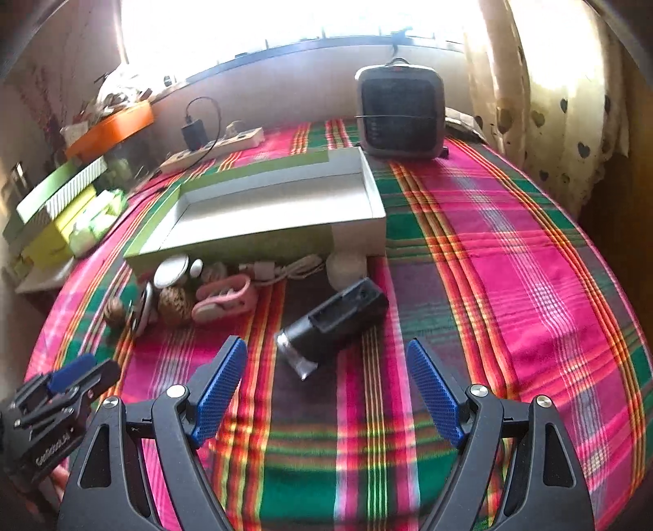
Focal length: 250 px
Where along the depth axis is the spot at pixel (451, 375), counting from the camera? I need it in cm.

7.8

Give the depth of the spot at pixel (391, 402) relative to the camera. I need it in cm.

11.6

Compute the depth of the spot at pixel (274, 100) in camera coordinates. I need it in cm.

50.9

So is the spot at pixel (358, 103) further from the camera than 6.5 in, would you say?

yes

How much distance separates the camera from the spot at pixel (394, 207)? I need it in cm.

22.9

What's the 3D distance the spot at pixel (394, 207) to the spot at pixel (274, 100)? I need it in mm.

498

